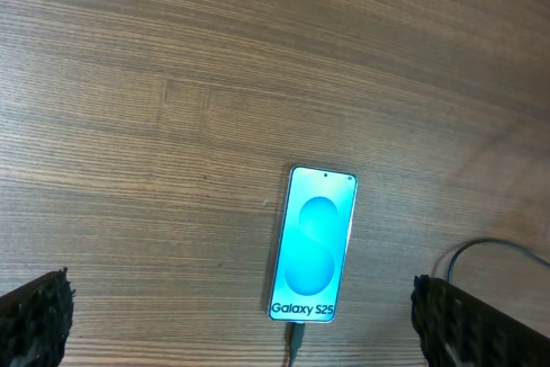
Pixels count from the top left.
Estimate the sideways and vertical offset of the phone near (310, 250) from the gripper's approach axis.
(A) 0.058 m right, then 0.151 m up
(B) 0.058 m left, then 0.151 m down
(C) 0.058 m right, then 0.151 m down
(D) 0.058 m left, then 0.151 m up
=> (C) 0.058 m right, then 0.151 m down
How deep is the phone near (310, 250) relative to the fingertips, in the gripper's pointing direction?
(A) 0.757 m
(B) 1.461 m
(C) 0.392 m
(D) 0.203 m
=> (D) 0.203 m
